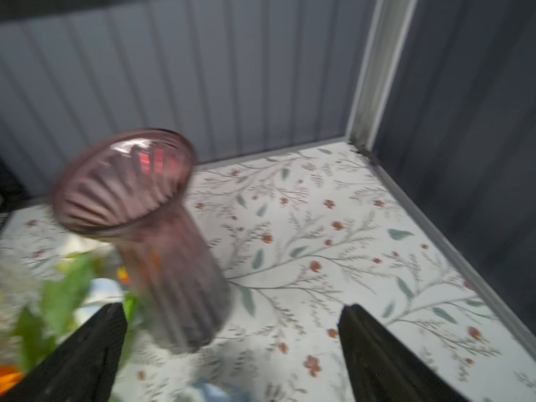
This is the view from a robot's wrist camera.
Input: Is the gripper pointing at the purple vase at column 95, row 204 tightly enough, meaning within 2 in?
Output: No
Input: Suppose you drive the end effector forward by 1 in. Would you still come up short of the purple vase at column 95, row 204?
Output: Yes
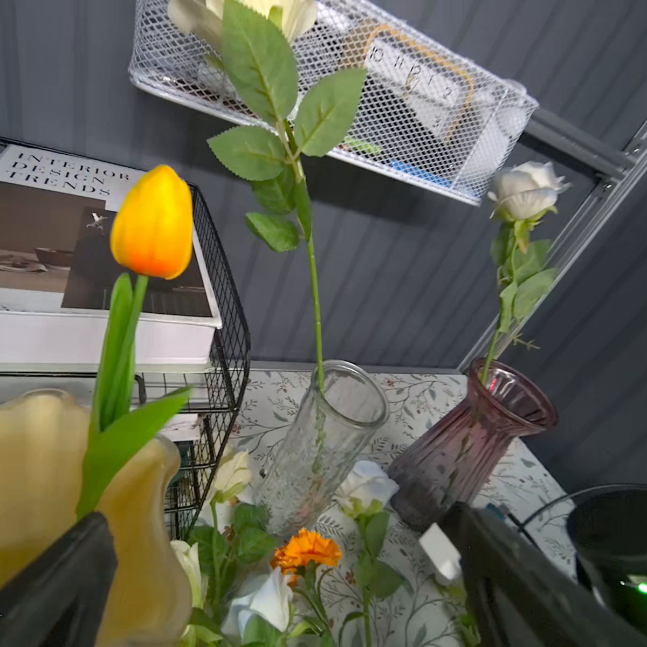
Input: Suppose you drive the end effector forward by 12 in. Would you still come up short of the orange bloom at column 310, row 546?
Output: No
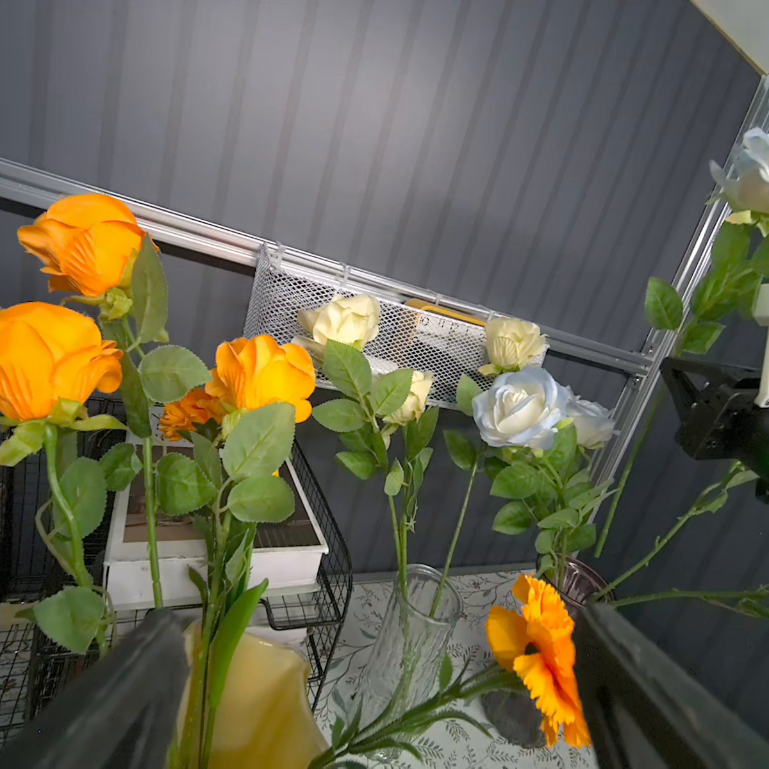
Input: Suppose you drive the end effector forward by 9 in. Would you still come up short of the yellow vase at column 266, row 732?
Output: No
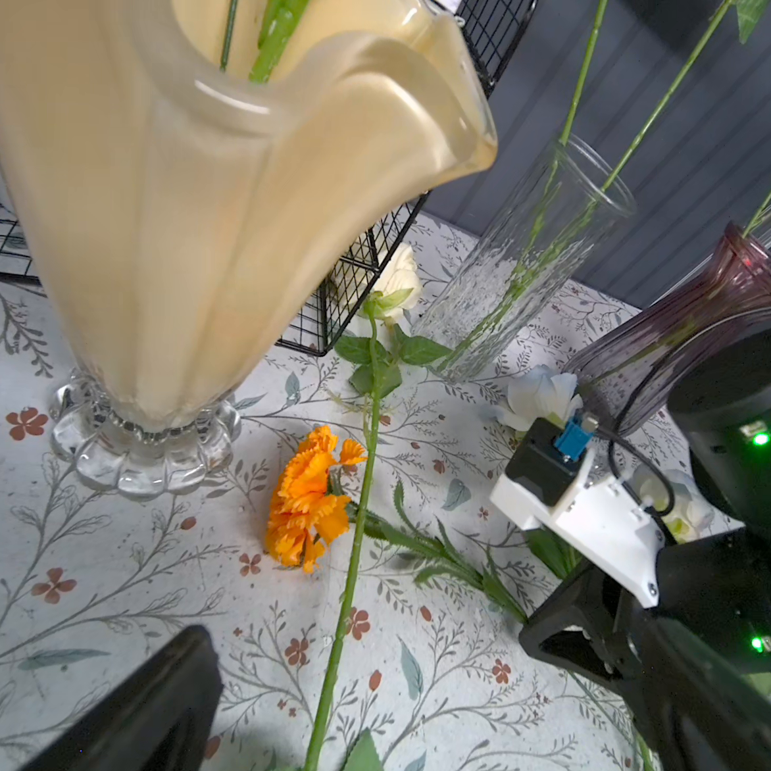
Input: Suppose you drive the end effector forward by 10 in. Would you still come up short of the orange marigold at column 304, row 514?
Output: No
